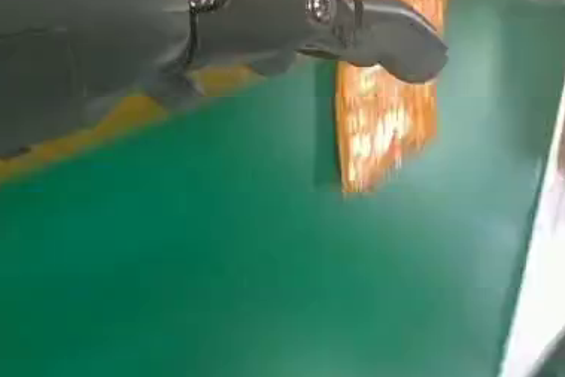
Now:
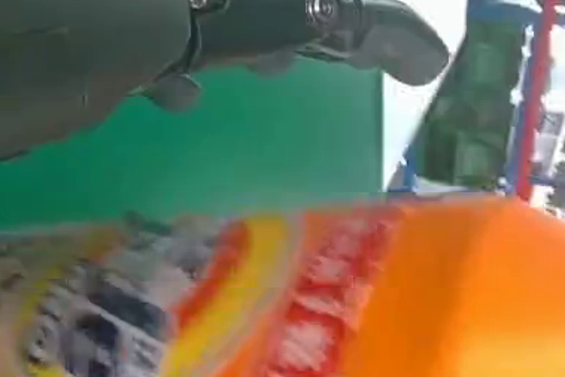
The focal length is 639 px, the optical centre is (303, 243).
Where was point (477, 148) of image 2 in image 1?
out of view
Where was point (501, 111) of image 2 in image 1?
out of view
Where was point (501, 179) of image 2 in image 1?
out of view
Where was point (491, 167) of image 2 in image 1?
out of view
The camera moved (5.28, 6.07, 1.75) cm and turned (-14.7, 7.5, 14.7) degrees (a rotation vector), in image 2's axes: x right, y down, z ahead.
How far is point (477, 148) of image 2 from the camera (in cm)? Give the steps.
In image 1: out of view, so can't triangulate
Depth by eye ≈ 279.0 cm
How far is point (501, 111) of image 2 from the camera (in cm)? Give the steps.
In image 1: out of view, so can't triangulate
Depth by eye ≈ 269.8 cm
